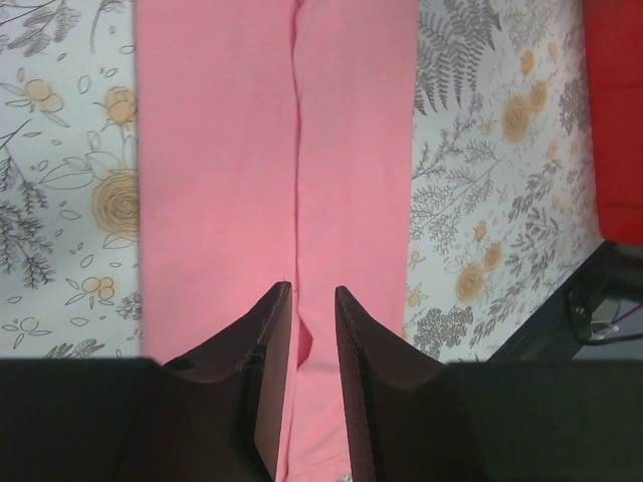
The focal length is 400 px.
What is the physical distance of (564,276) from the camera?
50.1 centimetres

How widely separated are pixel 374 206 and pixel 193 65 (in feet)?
0.549

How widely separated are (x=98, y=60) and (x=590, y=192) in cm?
54.8

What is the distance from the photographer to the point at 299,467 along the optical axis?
0.336 metres

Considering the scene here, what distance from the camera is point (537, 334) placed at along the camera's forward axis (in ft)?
1.620

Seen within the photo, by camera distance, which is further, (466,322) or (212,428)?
(466,322)

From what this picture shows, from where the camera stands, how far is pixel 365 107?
0.299 m

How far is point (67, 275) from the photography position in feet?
0.727

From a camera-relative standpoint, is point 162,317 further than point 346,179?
No

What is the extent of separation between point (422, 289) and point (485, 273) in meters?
0.093

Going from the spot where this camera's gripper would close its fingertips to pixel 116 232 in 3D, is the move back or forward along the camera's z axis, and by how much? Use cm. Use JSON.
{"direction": "forward", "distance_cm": 8.1}

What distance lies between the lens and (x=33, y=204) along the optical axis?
0.680 feet

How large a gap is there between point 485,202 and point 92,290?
13.83 inches

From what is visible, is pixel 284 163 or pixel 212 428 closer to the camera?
pixel 212 428

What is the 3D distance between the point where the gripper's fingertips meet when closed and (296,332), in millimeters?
167

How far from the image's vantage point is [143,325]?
0.814 feet

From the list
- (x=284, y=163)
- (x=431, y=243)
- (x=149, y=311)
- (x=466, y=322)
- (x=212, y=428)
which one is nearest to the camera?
(x=212, y=428)

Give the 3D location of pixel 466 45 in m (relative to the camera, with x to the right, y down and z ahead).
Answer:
(0.134, -0.174, 0.341)

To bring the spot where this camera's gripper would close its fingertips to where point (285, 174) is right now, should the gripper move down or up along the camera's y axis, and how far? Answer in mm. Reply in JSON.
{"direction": "up", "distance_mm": 67}

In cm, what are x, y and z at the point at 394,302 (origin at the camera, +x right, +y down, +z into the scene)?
(7.3, 5.2, 35.5)

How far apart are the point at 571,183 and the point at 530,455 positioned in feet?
1.755

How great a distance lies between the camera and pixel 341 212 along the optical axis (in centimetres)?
30.6

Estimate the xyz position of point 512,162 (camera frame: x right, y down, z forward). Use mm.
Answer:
(206, -85, 404)

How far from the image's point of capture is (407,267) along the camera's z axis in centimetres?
35.5

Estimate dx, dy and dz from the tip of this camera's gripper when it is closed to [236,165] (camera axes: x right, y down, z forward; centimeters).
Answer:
(-4.9, -7.0, 10.8)

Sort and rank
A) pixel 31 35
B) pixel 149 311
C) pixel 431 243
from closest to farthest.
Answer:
pixel 31 35, pixel 149 311, pixel 431 243

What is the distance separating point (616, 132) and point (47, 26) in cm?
53.8
